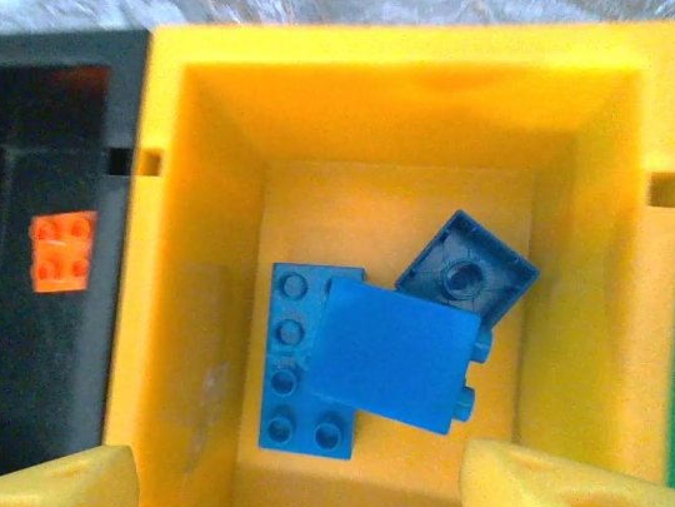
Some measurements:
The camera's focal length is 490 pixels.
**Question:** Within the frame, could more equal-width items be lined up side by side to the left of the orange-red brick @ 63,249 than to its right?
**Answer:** No.

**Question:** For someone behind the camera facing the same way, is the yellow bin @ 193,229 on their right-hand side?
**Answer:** No.

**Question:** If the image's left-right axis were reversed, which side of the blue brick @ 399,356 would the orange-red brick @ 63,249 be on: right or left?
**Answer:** Right.

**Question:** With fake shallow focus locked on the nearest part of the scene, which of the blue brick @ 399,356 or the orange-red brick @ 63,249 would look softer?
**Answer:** The orange-red brick.

